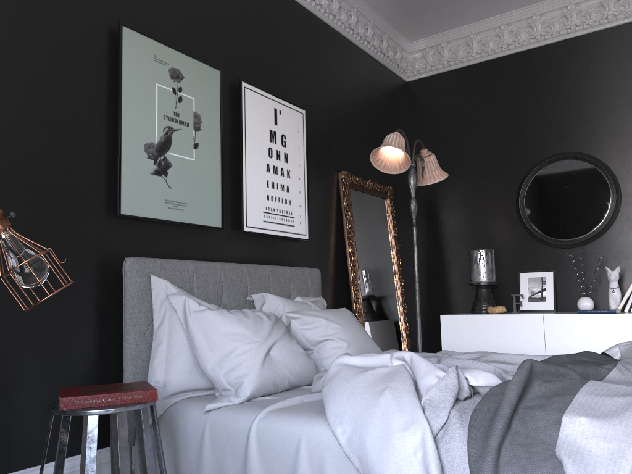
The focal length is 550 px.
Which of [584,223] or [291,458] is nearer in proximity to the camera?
[291,458]

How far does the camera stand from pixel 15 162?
2.52 metres

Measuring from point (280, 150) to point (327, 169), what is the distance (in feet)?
2.36

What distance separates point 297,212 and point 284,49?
1.30m

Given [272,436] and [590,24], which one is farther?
[590,24]

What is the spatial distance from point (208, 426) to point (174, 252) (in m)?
1.19

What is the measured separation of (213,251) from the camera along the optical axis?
353 centimetres

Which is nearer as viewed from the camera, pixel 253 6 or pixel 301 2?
pixel 253 6

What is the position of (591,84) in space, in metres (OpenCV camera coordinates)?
(2.61, -1.55, 5.18)

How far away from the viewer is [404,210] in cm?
597

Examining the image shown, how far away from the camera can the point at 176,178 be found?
325 cm

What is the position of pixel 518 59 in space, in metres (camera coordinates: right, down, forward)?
(2.06, -1.92, 5.59)

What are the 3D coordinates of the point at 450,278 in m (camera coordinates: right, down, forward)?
(1.43, 0.32, 5.84)

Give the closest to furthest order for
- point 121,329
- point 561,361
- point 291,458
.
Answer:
point 291,458, point 561,361, point 121,329

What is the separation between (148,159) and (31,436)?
1.53m

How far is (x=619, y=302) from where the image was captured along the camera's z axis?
4643 millimetres

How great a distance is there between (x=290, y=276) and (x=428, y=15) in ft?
10.9

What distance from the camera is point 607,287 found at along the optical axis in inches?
197

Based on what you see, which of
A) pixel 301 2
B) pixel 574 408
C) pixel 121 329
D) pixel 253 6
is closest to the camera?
pixel 574 408

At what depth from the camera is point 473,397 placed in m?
2.15

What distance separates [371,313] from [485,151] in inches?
86.6

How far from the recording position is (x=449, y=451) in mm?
1765

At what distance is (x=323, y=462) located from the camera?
2.07m
